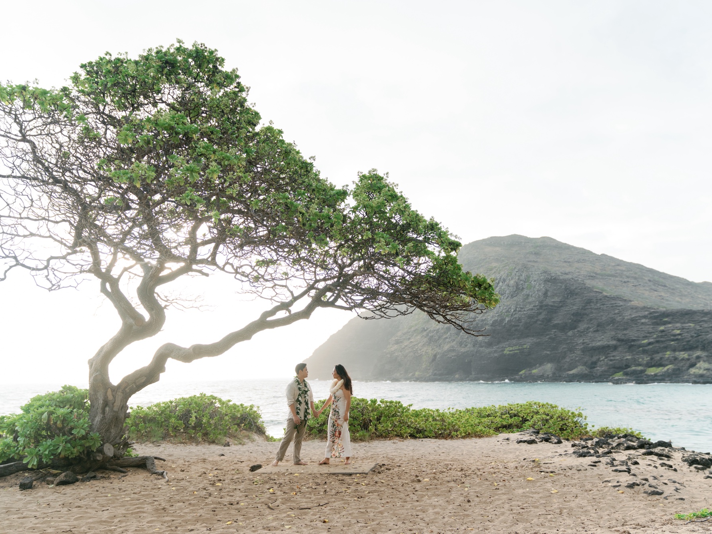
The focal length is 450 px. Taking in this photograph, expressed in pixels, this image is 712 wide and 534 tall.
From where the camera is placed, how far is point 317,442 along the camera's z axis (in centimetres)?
1511

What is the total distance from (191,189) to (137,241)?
76.2 inches

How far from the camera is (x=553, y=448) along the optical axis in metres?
12.9

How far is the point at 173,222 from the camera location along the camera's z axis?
8.57 meters

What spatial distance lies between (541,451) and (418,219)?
7.74 meters

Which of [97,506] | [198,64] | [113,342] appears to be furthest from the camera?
[113,342]

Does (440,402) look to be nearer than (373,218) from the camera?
No

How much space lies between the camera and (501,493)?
8070mm

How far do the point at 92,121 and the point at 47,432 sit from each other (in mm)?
6362

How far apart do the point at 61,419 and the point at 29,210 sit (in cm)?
428

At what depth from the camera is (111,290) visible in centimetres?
1035

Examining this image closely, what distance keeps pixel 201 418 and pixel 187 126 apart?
35.1 ft

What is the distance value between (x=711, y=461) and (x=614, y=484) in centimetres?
385

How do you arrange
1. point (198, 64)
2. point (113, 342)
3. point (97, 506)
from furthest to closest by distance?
point (113, 342) → point (198, 64) → point (97, 506)

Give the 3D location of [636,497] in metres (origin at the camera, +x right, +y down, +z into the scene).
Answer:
(4.98, 4.09, 7.81)

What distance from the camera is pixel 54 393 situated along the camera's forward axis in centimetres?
1005

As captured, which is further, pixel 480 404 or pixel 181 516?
pixel 480 404

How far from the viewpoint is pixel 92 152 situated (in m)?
8.01

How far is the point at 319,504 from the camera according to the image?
7.14m

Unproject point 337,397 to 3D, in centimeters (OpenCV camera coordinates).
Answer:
(-41, 287, 982)

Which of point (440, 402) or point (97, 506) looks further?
point (440, 402)

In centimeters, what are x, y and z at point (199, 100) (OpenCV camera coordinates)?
(-298, -316, 858)

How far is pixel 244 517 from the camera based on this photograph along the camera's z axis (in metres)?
6.51
